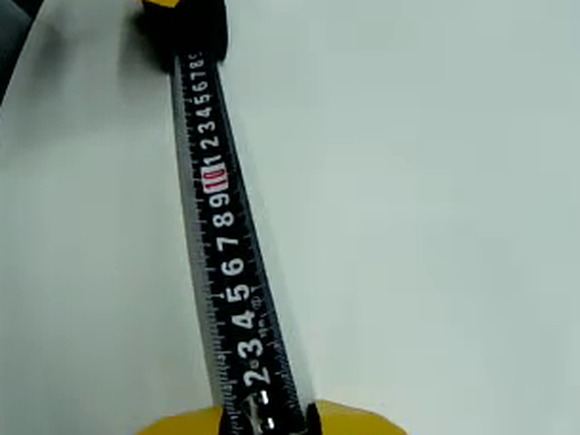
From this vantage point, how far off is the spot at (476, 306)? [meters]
roughly 0.147 m
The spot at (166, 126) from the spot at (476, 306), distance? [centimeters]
roughly 16.8 cm
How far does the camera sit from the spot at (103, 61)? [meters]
roughly 0.227 m
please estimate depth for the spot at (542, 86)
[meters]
roughly 0.216 m
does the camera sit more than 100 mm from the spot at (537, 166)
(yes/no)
yes
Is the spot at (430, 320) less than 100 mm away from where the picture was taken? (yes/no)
no
